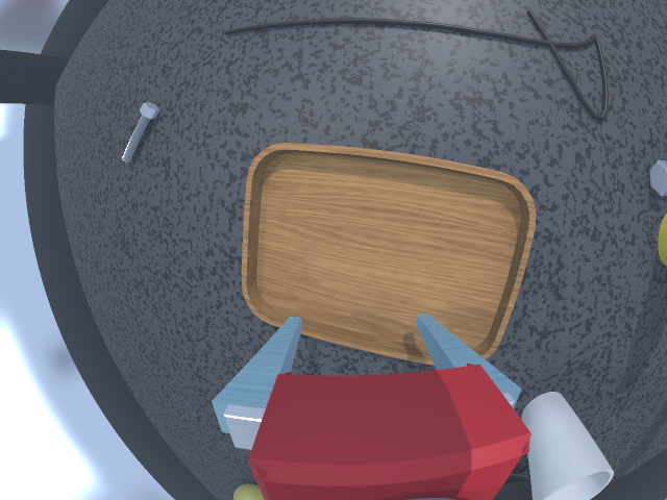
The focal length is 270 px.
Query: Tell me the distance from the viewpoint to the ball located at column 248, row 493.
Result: I'd estimate 294 millimeters.
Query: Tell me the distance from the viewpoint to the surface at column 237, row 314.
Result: I'd estimate 243 millimeters.
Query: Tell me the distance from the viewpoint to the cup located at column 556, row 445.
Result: I'd estimate 115 millimeters.
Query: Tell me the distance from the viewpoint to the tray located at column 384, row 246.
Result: I'd estimate 187 millimeters.
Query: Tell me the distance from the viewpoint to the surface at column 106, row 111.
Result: I'd estimate 257 millimeters.
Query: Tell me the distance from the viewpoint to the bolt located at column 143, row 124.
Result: I'd estimate 222 millimeters.
